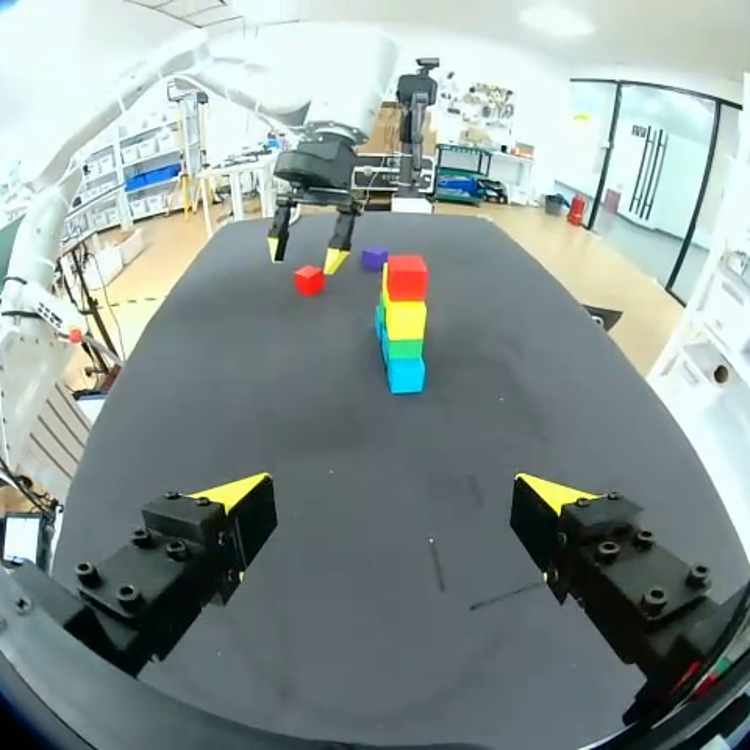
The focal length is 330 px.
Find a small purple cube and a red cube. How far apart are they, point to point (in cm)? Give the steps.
Small purple cube: at (372, 257), depth ≈ 49.7 cm
Red cube: at (407, 269), depth ≈ 25.7 cm
Offset in the image plane ≈ 10.7 cm
Depth offset = 49.7 − 25.7 = 24.0 cm
Distance = √(offset in the image plane² + depth offset²) = √(10.7² + 24.0²) = 26.3 cm
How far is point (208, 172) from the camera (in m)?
1.663
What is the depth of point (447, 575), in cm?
19.1
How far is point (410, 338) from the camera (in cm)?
28.9
